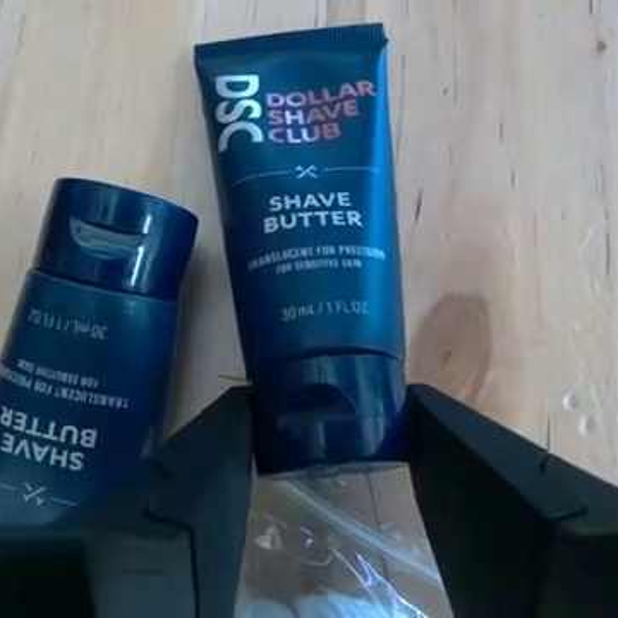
Question: Roughly how long would you say the cap at pixel 119,234 is?
Answer: 0.027 meters

Question: Grasp planning: width of the cap at pixel 119,234?
Answer: 0.018 meters

